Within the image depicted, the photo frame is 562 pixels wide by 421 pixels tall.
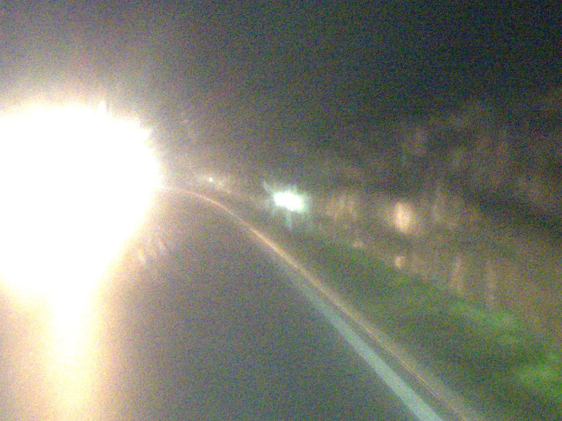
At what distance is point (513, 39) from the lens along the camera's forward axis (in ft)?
149

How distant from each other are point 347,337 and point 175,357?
9.03 ft

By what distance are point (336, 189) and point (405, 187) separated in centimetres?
1357

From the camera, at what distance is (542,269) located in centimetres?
1483

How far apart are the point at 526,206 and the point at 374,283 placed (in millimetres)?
5208

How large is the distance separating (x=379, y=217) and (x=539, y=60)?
9552 millimetres

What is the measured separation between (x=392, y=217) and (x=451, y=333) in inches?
409

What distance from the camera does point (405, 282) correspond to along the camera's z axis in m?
20.9

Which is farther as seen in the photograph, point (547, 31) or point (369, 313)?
point (547, 31)

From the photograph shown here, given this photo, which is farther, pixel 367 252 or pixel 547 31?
pixel 547 31

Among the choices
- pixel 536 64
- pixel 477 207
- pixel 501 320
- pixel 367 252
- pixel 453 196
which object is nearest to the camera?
pixel 501 320

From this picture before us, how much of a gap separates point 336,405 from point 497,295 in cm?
518

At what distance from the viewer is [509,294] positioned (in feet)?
50.3

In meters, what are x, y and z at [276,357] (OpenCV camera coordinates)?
(-0.04, 1.17, 14.41)

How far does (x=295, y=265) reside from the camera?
27.6 m

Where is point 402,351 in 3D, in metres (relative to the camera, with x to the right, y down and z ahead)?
(0.98, 1.13, 14.58)

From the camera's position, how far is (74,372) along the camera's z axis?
13152 mm

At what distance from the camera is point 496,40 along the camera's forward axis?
46.2 m

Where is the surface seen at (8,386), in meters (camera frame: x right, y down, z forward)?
(-1.86, 1.20, 12.28)

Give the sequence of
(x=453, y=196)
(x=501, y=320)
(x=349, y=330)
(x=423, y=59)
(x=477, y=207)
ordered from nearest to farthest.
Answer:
(x=501, y=320) < (x=349, y=330) < (x=477, y=207) < (x=453, y=196) < (x=423, y=59)

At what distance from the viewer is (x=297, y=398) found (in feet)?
39.1

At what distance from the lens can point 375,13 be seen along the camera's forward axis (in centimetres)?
6025
